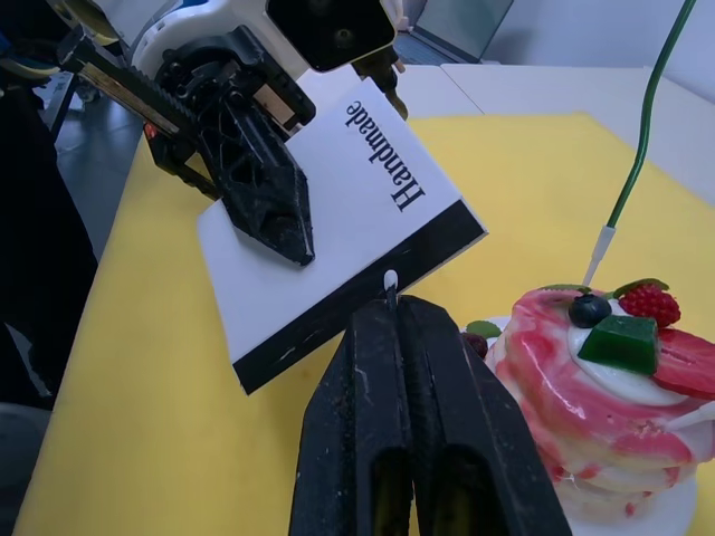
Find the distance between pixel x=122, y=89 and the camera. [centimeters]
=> 13.4 centimeters
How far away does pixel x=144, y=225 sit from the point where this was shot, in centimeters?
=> 28.2 centimeters
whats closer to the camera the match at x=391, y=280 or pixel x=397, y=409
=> pixel x=397, y=409
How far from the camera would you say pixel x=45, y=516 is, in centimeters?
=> 16.0 centimeters
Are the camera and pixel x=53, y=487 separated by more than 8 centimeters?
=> yes
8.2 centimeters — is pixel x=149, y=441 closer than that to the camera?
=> no
